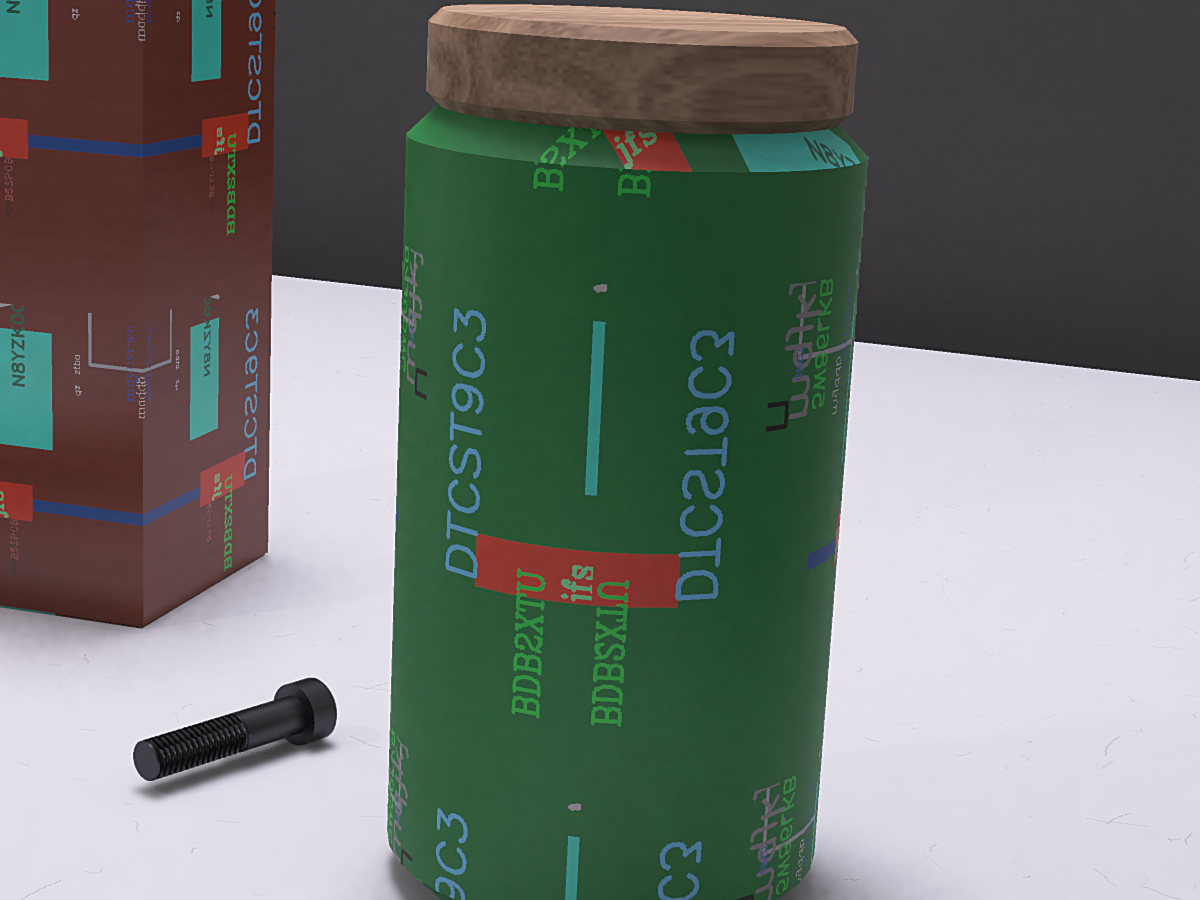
Question: Quick one: depth of the bolt @ (242, 730) (cm)? Number only.
Answer: 41.9

Question: Please report the distance between the lens and point (1190, 388). Give it in cm. Number only.
Answer: 82.1

Question: Nearer to camera: point (825, 847), or the jar @ (620, 451)?
Answer: jar @ (620, 451)

Question: I want to know how far point (687, 601) is from the jar @ (620, 451). Give it in cm. Number only.
Answer: 2.6

